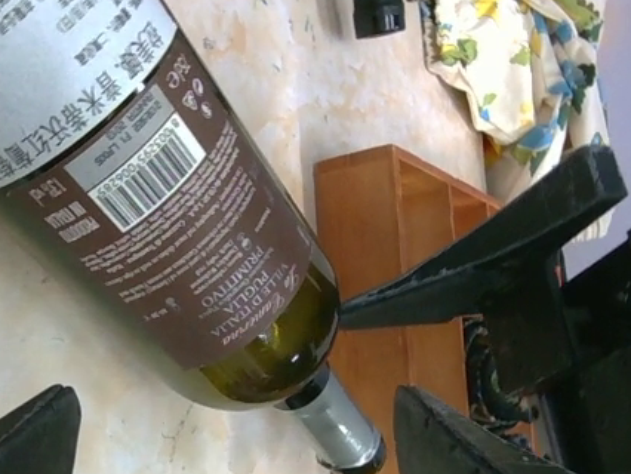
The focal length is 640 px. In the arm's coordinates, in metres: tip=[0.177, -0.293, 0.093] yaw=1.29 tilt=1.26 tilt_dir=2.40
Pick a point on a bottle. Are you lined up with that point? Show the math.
Bottle: pixel (22, 57)
Where the gripper would land, going straight down: (14, 396)
Gap right in the image ≈ -0.048 m
Gap up in the image ≈ 0.068 m
Image right, in the arm's axes = (cos(yaw), sin(yaw)) = (cos(1.29), sin(1.29)) = (0.277, 0.961)
Image up, in the arm's axes = (-sin(yaw), cos(yaw)) = (-0.961, 0.277)
Move = gap right · image right + gap up · image up = -0.048 · (0.277, 0.961) + 0.068 · (-0.961, 0.277) = (-0.079, -0.027) m
Goal = tip + move = (0.177, -0.293) + (-0.079, -0.027) = (0.098, -0.320) m
Length of the move = √((-0.079)² + (-0.027)²) = 0.083 m
Lined up (within 0.02 m)? 0.083 ≥ 0.02, so no
